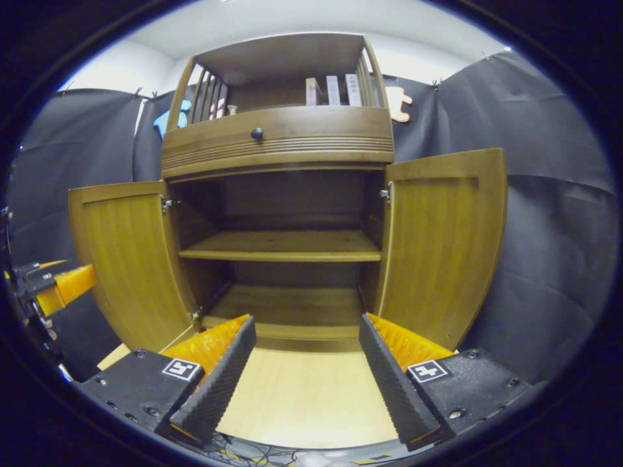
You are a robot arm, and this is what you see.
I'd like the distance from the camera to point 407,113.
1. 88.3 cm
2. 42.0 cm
1
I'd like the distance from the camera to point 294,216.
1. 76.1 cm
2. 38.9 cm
1
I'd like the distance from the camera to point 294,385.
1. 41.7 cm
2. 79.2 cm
1
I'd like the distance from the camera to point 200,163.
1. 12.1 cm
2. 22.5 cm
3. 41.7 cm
3
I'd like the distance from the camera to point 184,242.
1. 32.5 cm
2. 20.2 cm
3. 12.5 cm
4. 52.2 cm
4
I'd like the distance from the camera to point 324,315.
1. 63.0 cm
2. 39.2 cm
1
